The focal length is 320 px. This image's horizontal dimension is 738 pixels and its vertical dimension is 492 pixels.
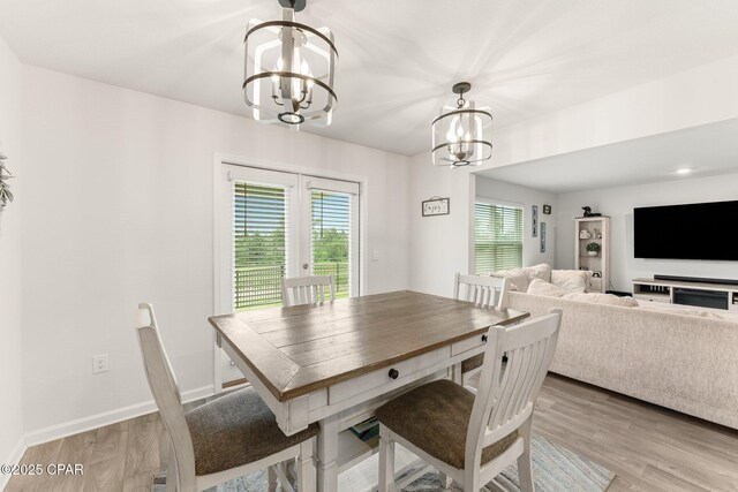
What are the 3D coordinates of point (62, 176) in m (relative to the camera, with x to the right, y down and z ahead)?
(-2.02, -0.46, 2.09)

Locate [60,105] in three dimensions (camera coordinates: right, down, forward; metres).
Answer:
(-2.03, -0.93, 2.08)

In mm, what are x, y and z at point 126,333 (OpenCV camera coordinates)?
(-1759, 635, 2293)

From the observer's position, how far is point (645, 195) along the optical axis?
18.0 ft

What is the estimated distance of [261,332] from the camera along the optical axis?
1492mm

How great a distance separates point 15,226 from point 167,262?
83 centimetres

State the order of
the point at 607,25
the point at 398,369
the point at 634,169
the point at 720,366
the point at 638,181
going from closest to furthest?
the point at 398,369 < the point at 607,25 < the point at 720,366 < the point at 634,169 < the point at 638,181

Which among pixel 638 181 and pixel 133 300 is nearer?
pixel 133 300

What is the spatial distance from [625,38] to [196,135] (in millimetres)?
2942

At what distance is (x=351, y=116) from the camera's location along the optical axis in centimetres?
282

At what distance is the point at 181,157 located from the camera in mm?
2516

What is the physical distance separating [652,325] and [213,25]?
3.37 m

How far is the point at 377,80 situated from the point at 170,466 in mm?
2361

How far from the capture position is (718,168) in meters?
4.36

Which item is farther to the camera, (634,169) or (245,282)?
(634,169)

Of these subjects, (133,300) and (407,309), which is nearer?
(407,309)

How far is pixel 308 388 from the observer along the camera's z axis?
0.95m

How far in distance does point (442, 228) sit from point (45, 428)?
3628 mm

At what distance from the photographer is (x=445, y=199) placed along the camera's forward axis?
3.63 metres

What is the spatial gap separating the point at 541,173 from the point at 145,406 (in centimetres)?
522

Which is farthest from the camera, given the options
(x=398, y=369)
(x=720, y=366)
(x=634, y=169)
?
(x=634, y=169)

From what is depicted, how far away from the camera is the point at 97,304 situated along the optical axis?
2.20m

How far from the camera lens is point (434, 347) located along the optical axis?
1298mm
